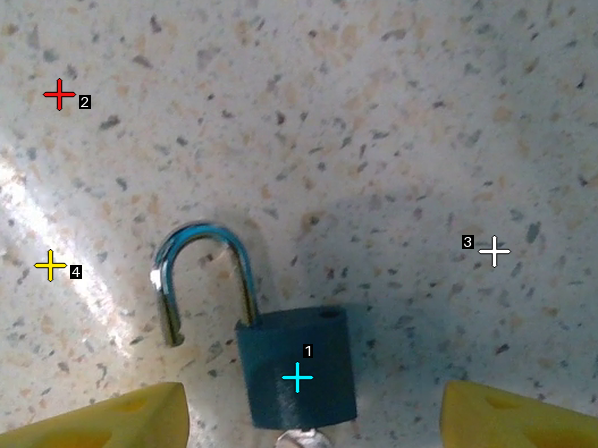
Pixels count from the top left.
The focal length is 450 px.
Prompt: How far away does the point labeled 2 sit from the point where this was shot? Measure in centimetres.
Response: 9.3

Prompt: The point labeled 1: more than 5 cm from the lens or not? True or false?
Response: True

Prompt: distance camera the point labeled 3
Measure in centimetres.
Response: 10.2

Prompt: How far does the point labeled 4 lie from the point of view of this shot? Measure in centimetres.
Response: 9.9

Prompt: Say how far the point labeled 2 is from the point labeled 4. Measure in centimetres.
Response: 3.7

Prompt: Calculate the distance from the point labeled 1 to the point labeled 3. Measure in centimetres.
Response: 5.3

